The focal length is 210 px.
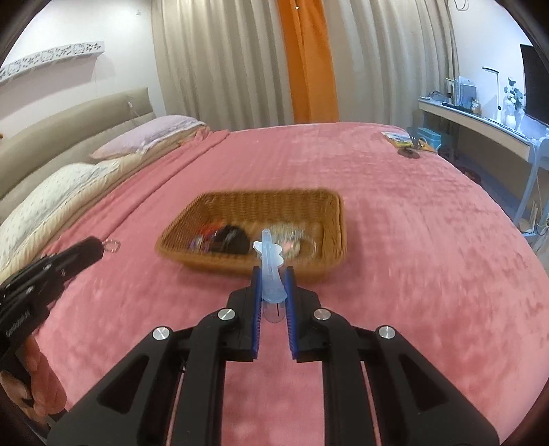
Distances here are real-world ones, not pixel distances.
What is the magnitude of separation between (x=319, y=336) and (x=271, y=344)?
174 mm

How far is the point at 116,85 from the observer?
1.17 meters

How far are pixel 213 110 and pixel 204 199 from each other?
1907 mm

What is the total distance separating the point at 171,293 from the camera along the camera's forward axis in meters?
0.30

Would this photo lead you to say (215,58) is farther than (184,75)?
No

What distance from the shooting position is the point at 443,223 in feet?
1.08

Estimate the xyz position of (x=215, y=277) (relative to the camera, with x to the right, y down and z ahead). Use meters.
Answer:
(-0.091, 0.085, 0.315)

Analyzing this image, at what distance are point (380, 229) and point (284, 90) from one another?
1804mm

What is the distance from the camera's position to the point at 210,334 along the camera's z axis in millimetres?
68

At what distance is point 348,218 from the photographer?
0.39 metres

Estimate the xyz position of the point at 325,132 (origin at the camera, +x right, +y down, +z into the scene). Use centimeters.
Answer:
(27.0, -47.6, 101.6)

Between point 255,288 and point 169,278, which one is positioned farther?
point 169,278

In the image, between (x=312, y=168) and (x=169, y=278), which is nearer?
(x=169, y=278)

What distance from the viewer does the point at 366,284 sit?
10.37 inches

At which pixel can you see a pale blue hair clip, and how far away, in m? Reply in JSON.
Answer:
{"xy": [269, 261], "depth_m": 0.131}

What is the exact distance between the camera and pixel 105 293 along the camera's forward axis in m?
0.30

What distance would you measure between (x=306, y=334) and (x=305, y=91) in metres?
2.04

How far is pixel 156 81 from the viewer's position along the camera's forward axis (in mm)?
1685
